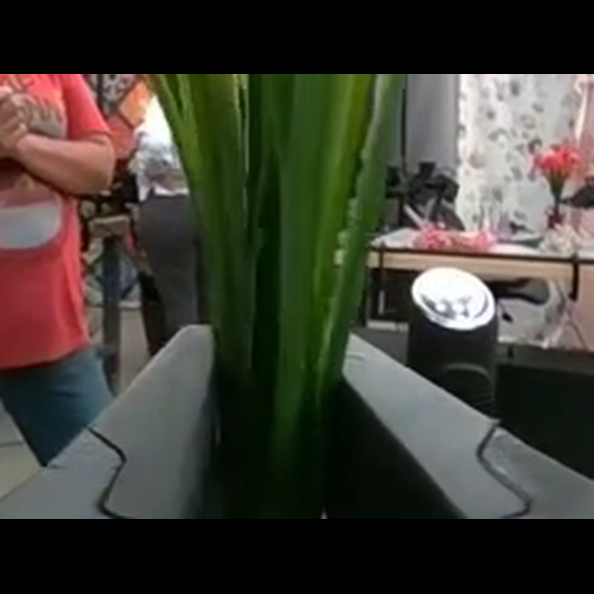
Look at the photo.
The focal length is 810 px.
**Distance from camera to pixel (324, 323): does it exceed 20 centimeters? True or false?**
false

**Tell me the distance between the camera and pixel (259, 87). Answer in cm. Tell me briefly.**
Roughly 8.8 centimeters.

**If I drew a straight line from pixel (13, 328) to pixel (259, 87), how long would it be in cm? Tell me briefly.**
135.3 centimeters or so.

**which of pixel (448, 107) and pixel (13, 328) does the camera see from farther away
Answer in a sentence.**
Pixel (448, 107) is the farther one.

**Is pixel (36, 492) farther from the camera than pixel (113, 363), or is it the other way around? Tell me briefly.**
Pixel (113, 363), I'd say.

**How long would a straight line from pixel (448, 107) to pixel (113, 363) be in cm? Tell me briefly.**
About 221.2 centimeters apart.

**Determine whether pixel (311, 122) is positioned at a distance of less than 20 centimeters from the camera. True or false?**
true

